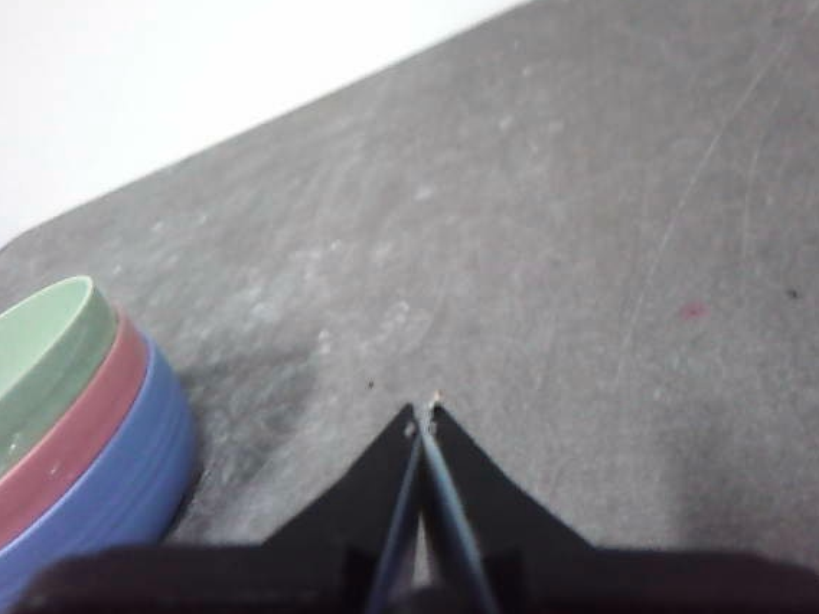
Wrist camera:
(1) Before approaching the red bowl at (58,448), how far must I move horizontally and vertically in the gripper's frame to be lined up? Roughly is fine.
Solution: Left 0.14m and down 0.07m
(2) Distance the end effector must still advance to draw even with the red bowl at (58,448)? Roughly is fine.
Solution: Approx. 0.10m
